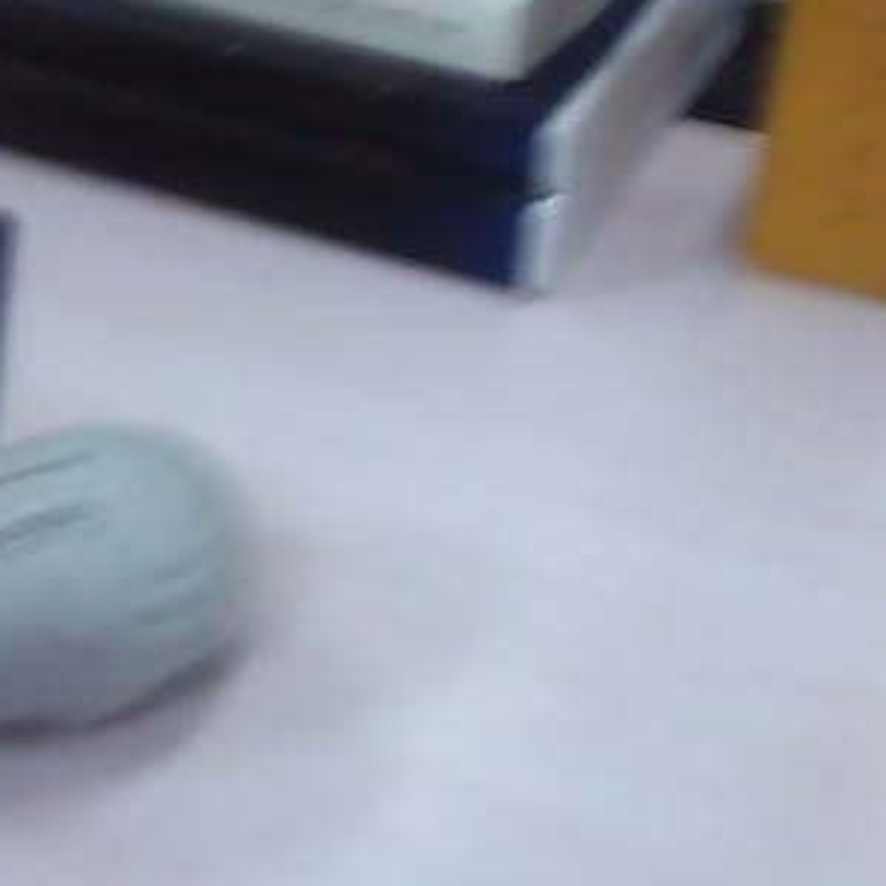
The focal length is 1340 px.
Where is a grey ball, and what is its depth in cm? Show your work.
Pixel: (51, 573)
Opposite edges: (38, 436), (56, 726)
Apparent size = sqrt((56 - 38)^2 + (726 - 436)^2) = 291 px
Real size: about 5.6 cm
Distance = focal length * real size / apparent size = 1340 * 5.6 / 291 = 25.8 cm
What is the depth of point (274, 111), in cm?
41.0
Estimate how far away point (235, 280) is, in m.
0.399
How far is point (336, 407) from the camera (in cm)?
35.8
